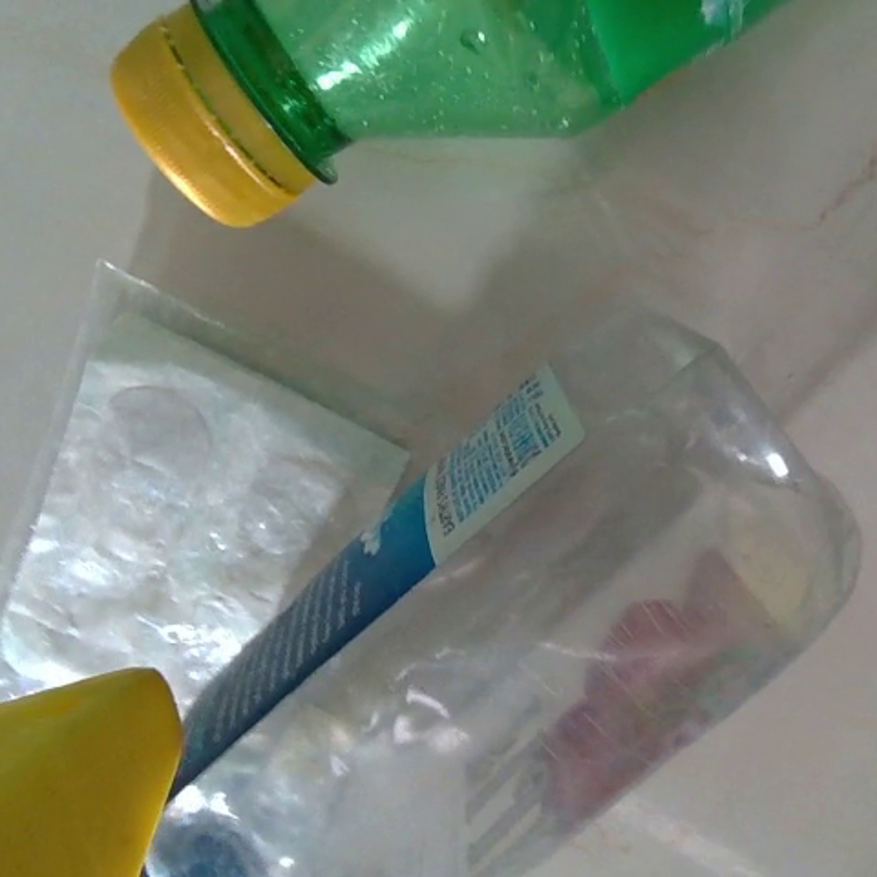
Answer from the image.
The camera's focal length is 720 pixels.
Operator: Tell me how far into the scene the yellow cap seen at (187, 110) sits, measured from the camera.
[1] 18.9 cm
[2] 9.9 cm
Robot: [2]
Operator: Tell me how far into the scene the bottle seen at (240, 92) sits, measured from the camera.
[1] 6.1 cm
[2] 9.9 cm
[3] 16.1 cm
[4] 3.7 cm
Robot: [2]
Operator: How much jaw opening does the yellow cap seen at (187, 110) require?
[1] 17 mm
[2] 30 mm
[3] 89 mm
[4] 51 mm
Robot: [1]
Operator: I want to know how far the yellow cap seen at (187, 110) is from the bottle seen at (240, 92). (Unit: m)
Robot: 0.008 m
